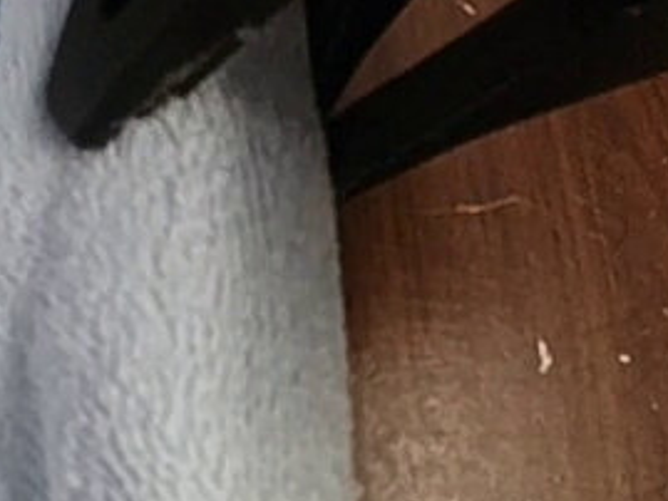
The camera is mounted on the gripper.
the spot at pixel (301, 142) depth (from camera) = 10 centimeters.
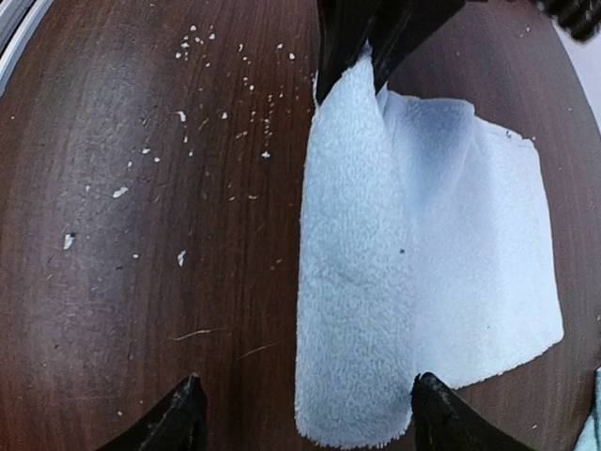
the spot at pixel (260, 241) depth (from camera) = 14 centimeters.
